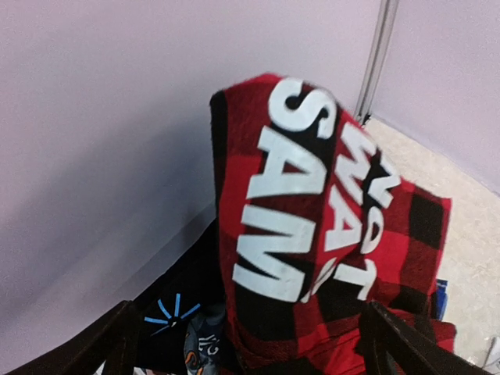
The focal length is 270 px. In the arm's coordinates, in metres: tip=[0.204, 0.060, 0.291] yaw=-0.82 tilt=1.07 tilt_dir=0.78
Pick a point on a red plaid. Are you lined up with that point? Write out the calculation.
Red plaid: at (302, 328)
Where the gripper would land, going straight down: (251, 328)
Offset right in the picture ~ 0.024 m
Offset up in the picture ~ -0.001 m
Picture right, in the arm's axes = (cos(yaw), sin(yaw)) = (cos(-0.82), sin(-0.82)) = (0.682, -0.731)
Picture up, in the arm's axes = (-sin(yaw), cos(yaw)) = (0.731, 0.682)
Move = offset right * picture right + offset up * picture up = 0.024 * (0.682, -0.731) + (-0.001) * (0.731, 0.682) = (0.016, -0.018) m
Goal = tip + move = (0.204, 0.060) + (0.016, -0.018) = (0.220, 0.042) m
Length of the move = sqrt(0.016**2 + (-0.018)**2) = 0.024 m
Lined up (within 0.02 m)? 0.024 >= 0.02, so no
